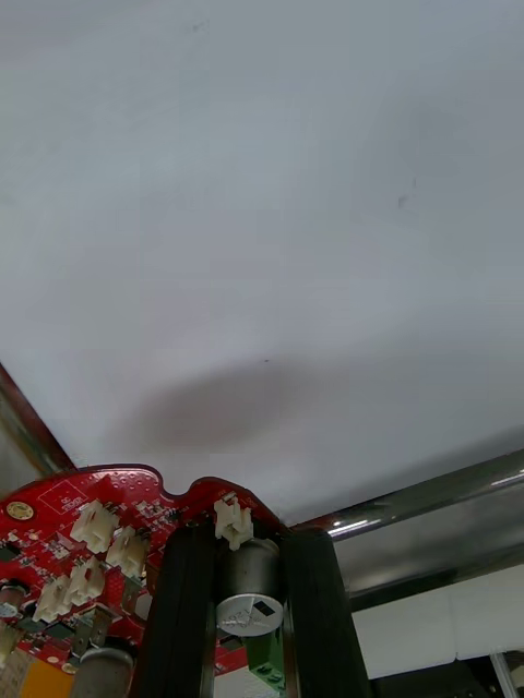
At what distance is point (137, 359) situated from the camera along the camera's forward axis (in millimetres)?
149

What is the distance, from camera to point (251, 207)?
0.425ft

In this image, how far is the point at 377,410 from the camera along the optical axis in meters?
0.163

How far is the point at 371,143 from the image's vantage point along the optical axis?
0.124 m

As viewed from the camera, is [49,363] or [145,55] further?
[49,363]

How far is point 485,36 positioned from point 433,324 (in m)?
0.084

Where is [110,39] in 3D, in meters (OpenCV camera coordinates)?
(-0.037, -0.078, 0.110)

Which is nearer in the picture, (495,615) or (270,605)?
(270,605)

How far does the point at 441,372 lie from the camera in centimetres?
15.7

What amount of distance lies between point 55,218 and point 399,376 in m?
0.127

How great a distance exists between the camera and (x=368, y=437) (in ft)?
0.552

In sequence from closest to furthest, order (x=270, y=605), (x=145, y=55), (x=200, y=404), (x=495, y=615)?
(x=270, y=605)
(x=145, y=55)
(x=200, y=404)
(x=495, y=615)

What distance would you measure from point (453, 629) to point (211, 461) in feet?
0.580

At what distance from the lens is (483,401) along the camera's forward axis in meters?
0.164

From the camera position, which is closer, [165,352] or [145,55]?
[145,55]

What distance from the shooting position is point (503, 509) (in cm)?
16.8

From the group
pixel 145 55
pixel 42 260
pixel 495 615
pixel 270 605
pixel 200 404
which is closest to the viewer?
pixel 270 605

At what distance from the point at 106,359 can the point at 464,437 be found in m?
0.141

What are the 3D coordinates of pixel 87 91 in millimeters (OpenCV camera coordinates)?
(-44, -67, 115)

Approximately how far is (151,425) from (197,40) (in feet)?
0.405

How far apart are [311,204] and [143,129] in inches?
2.08

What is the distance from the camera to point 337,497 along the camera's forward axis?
181 millimetres

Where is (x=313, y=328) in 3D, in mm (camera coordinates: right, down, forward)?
(21, -3, 147)
